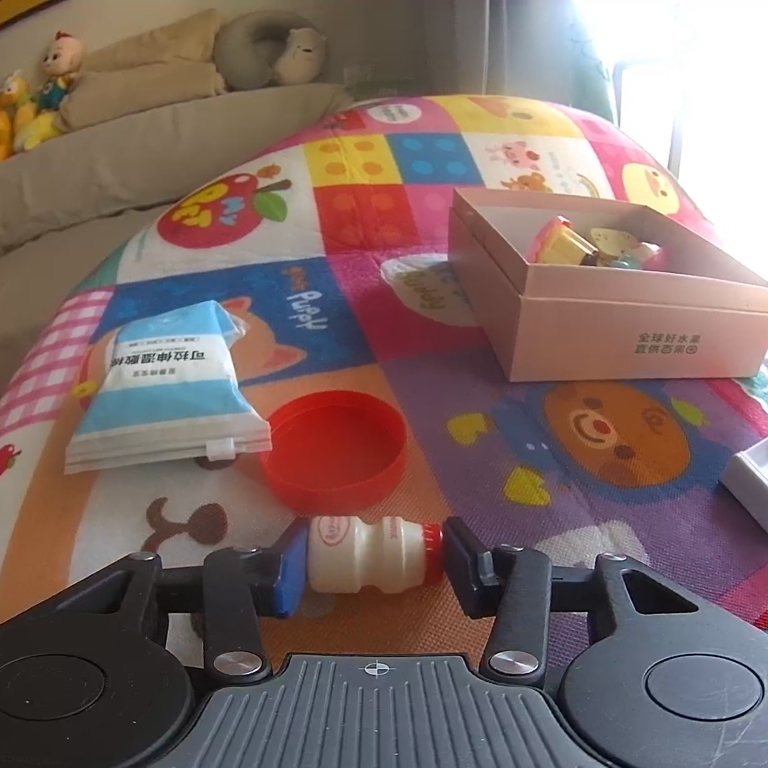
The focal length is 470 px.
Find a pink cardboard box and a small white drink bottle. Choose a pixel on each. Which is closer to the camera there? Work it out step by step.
Pink cardboard box: pixel (624, 339), depth ≈ 22.7 cm
Small white drink bottle: pixel (371, 559), depth ≈ 13.0 cm
Compare the depths: 13.0 < 22.7
Closer to the camera: small white drink bottle
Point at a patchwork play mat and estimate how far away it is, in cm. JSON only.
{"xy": [593, 502], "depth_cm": 17.9}
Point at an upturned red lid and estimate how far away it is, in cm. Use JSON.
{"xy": [334, 448], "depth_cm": 20.3}
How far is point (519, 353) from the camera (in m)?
0.232
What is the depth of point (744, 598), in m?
0.131
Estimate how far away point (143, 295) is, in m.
0.356
